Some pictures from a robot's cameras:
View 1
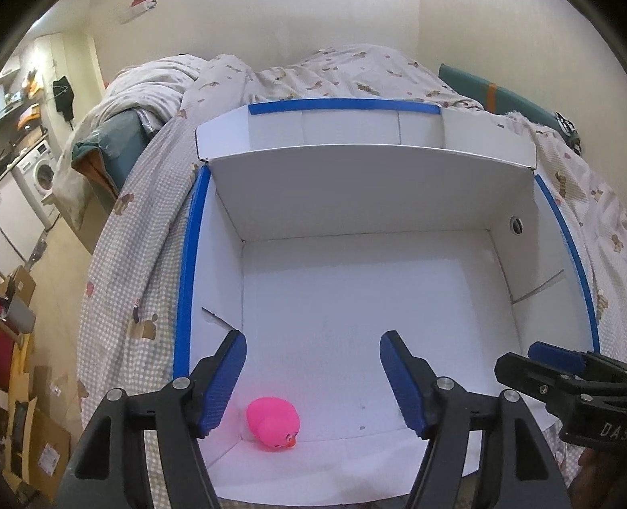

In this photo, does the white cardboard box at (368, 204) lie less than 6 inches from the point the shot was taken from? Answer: no
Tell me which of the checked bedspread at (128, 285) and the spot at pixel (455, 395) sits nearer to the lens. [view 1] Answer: the spot at pixel (455, 395)
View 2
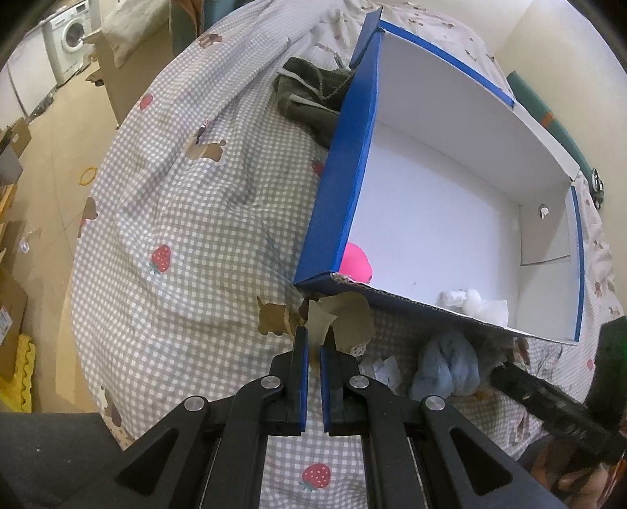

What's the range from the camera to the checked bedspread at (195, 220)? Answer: approx. 8.2 inches
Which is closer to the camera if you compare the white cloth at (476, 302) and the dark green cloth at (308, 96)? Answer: the white cloth
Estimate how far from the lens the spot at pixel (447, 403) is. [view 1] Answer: approx. 2.3 inches
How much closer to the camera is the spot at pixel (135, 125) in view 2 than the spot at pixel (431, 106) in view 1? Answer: 5.9 inches
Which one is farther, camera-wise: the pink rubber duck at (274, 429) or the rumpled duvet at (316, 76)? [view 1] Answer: the rumpled duvet
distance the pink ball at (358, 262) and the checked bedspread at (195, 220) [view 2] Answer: approx. 5.9 inches
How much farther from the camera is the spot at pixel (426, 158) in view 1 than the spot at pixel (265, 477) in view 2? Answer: 2.6 inches
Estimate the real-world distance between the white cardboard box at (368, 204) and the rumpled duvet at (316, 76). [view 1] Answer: approx. 38.9 inches
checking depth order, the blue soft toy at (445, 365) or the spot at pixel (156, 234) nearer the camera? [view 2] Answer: the blue soft toy at (445, 365)
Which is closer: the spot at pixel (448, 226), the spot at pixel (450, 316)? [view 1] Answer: the spot at pixel (450, 316)
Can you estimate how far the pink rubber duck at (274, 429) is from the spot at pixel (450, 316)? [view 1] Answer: approx. 8.2 inches
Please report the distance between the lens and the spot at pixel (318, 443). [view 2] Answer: approx. 5.6 inches
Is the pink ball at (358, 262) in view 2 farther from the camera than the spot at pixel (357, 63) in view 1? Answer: no
